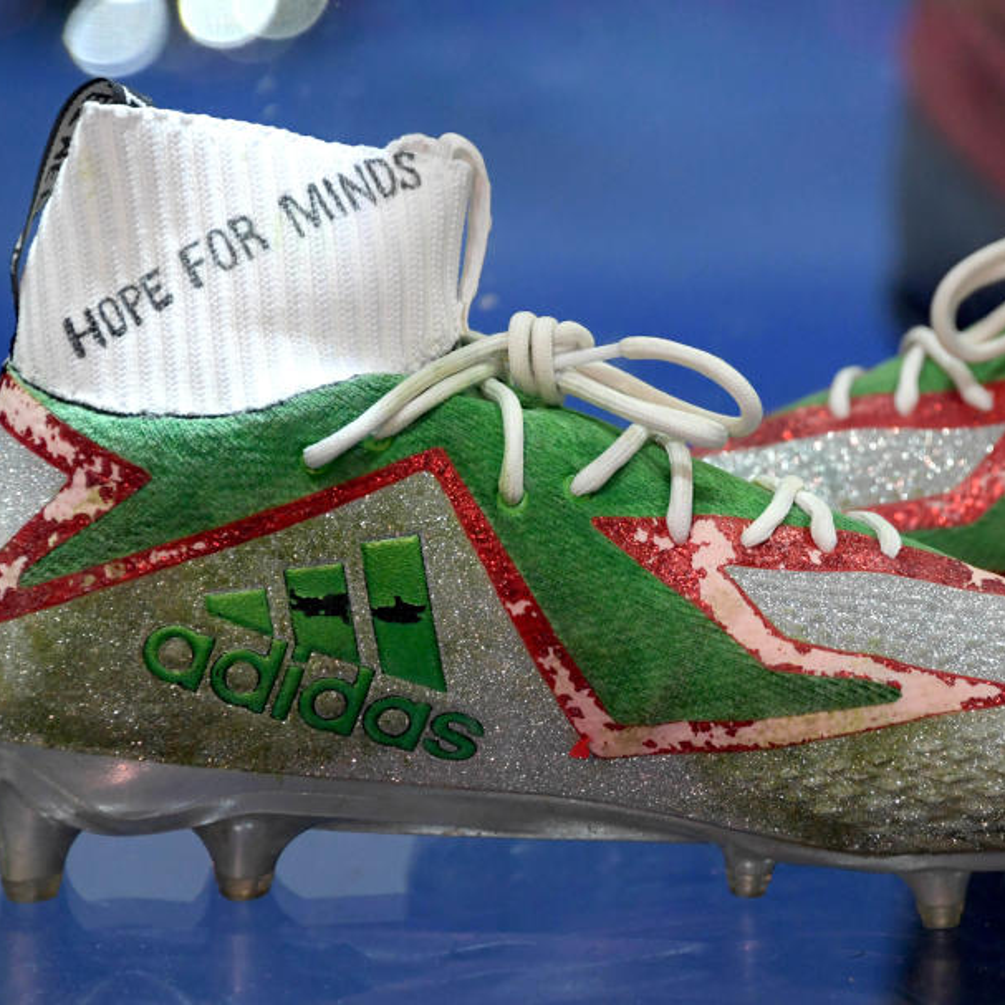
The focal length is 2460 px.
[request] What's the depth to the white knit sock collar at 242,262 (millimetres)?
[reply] Roughly 540 millimetres.
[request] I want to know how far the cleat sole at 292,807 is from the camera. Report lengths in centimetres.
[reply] Roughly 55.5 centimetres.
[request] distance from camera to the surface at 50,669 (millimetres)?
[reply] Roughly 534 millimetres.
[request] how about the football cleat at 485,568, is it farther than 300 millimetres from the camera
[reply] Yes.
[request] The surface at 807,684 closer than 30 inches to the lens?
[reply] Yes.
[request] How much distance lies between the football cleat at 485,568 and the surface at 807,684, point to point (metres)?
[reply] Roughly 0.076 metres.
